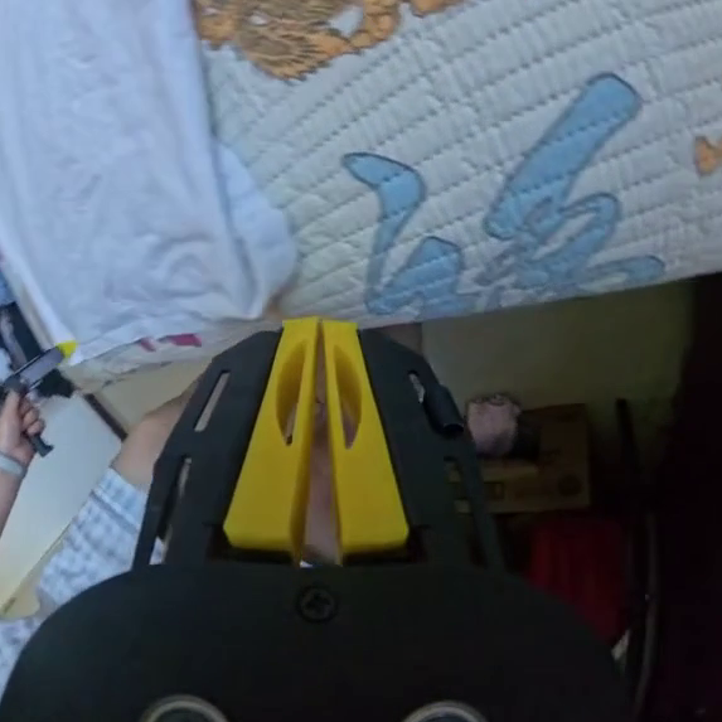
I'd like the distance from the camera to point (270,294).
From where the picture was taken, point (270,294) is about 0.173 meters away.
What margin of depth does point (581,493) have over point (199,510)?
The depth of point (581,493) minus the depth of point (199,510) comes out to 0.478 meters.
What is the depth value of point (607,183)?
Relative to the camera, point (607,183) sits at a depth of 0.091 meters.
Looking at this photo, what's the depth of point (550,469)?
The photo places point (550,469) at a depth of 0.606 meters.
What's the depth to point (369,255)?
The scene depth at point (369,255) is 0.143 meters.
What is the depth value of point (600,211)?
Looking through the camera, point (600,211) is about 0.100 meters away.
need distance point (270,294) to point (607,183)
A string stretched from point (270,294) to point (607,183) would measure 0.154 meters.
